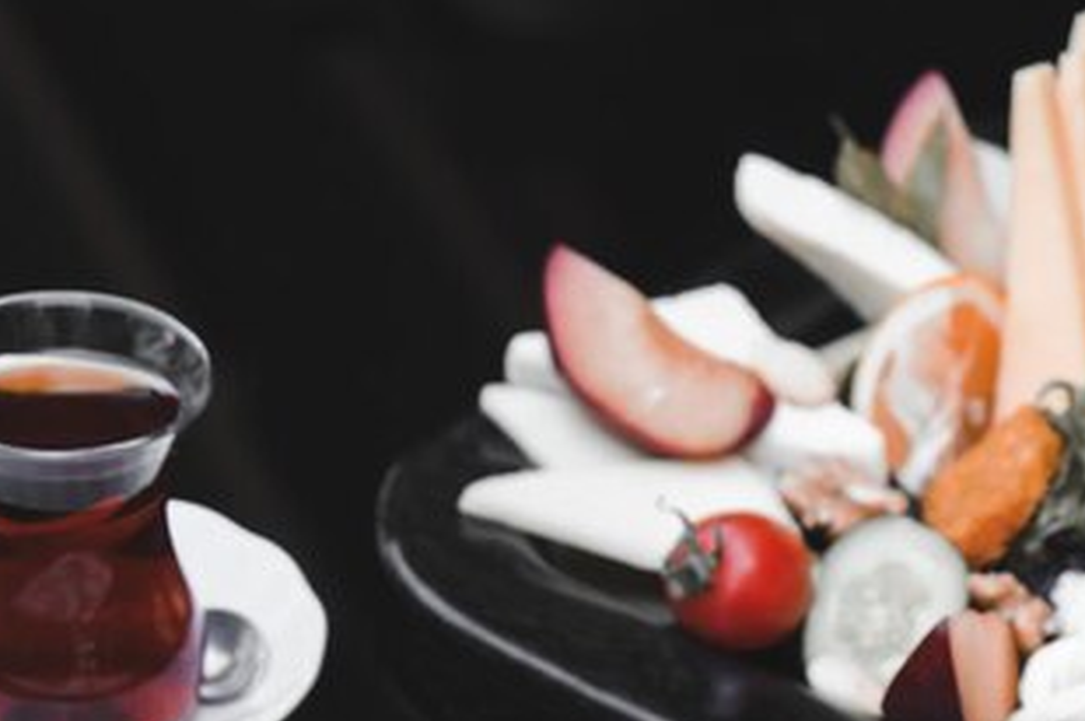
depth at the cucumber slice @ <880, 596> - 37.9 in
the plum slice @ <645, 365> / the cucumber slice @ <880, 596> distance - 3.6 in
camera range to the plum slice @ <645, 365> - 40.1 in
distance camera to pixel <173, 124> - 47.0 in
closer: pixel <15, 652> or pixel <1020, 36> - pixel <15, 652>
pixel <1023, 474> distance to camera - 38.6 in
